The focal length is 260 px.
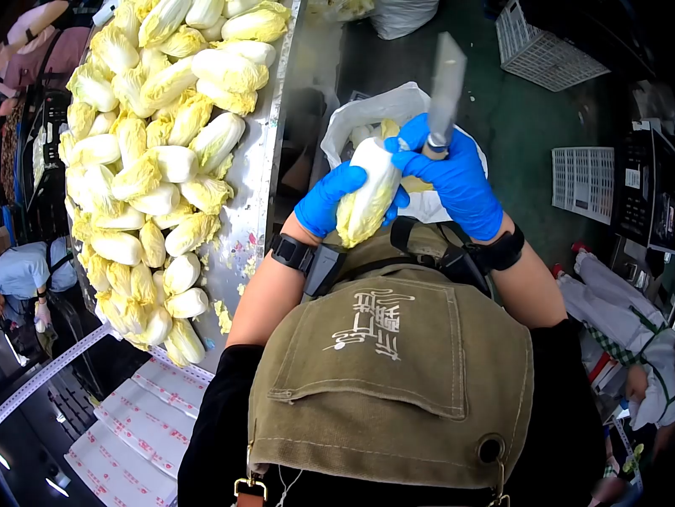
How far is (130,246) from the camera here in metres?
0.461

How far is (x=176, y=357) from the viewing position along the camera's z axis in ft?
2.104

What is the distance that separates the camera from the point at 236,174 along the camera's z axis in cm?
50.9

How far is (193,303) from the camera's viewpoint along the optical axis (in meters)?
0.577

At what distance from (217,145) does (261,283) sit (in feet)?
1.033

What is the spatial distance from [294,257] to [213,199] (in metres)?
0.271

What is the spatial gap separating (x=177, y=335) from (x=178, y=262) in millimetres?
230

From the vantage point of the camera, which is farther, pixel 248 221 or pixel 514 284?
pixel 248 221

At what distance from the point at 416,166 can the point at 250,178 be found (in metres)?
0.396

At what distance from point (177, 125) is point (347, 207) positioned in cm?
43.4

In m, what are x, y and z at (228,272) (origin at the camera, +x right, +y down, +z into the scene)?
(-0.264, 0.047, 0.588)

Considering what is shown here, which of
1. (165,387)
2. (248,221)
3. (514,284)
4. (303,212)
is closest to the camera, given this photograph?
(514,284)

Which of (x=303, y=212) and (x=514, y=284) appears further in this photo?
(x=303, y=212)

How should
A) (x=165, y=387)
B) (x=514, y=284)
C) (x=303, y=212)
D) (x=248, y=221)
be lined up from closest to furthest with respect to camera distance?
1. (x=514, y=284)
2. (x=303, y=212)
3. (x=248, y=221)
4. (x=165, y=387)

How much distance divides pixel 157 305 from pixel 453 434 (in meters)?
0.743

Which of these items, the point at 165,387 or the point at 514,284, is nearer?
the point at 514,284

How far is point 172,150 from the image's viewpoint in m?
0.418

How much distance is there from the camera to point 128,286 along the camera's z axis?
1.735 ft

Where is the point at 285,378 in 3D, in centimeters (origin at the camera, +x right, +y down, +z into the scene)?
(-3.6, 8.9, 16.6)

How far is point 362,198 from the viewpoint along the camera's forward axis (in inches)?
10.49

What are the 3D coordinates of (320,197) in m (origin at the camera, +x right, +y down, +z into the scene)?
(-0.019, -0.063, 0.285)

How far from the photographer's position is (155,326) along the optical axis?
0.552 meters

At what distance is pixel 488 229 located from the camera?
0.773ft
